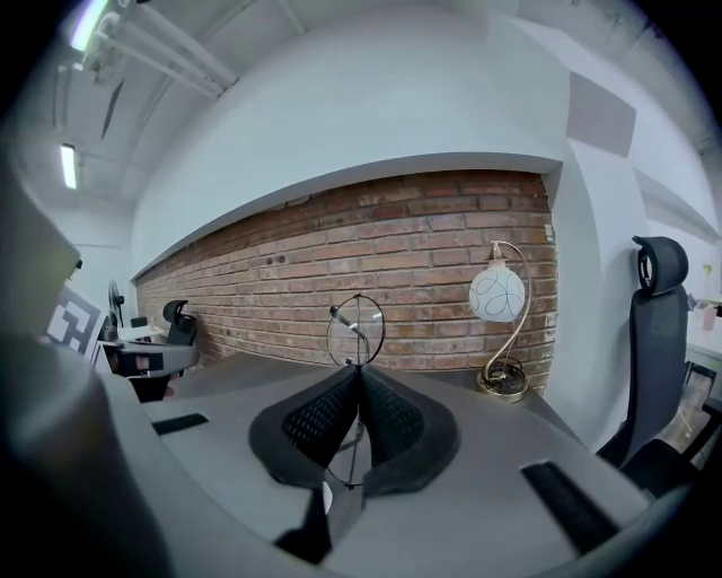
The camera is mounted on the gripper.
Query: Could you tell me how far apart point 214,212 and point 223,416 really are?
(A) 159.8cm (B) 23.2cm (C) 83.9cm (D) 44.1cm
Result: (C)
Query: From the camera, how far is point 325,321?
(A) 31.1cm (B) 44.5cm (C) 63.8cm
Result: (C)
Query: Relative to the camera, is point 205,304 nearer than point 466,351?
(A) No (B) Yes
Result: (A)
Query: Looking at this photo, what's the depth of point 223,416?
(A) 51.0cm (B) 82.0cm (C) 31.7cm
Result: (C)
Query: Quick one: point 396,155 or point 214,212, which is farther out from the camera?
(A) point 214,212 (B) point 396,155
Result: (A)
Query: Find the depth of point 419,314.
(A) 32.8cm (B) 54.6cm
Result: (B)
